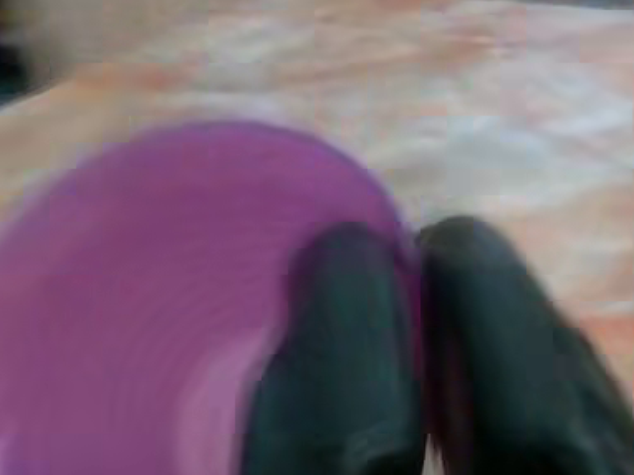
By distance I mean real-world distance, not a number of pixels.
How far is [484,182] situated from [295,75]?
25.5 cm

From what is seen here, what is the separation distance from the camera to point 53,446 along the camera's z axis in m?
0.107

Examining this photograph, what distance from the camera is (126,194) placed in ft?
0.350

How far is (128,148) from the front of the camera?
0.340ft

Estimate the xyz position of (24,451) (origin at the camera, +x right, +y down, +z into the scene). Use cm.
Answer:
(-4.7, 3.4, 10.4)

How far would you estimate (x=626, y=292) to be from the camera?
1.037 ft

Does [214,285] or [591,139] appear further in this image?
[591,139]

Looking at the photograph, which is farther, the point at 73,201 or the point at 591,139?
the point at 591,139

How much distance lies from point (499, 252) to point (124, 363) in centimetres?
7.2

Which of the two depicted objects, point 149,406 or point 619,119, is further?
point 619,119

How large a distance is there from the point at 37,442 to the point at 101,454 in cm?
1.2

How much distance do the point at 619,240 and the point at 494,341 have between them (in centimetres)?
32.0

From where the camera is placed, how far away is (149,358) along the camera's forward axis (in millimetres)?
121

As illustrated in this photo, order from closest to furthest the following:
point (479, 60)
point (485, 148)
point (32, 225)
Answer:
point (32, 225) → point (485, 148) → point (479, 60)

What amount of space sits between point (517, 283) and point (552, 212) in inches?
12.83

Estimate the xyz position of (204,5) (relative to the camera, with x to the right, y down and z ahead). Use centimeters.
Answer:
(-17.4, -36.0, 101.6)

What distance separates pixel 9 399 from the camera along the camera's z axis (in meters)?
0.104

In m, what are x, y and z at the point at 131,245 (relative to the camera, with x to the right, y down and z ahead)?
(-0.032, 0.001, 0.112)

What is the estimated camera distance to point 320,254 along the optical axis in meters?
0.077

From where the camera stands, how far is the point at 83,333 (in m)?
0.113

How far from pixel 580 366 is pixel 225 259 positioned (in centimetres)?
6.9

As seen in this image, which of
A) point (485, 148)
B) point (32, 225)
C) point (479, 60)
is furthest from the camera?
point (479, 60)

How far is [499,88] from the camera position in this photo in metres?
0.539
